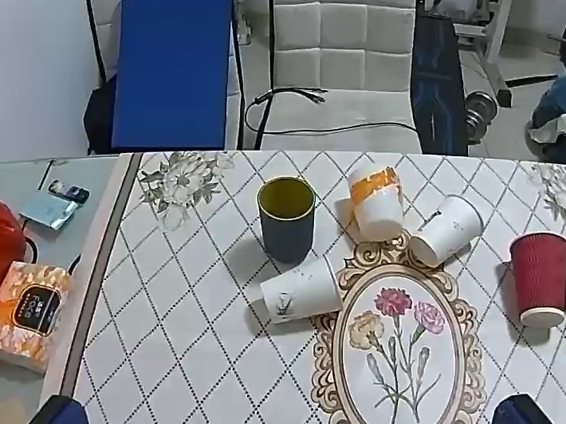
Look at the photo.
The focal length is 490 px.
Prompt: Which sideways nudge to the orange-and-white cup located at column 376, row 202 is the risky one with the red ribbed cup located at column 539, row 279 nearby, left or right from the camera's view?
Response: right

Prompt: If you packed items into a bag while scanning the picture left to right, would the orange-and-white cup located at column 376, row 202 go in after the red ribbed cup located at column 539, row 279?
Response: no

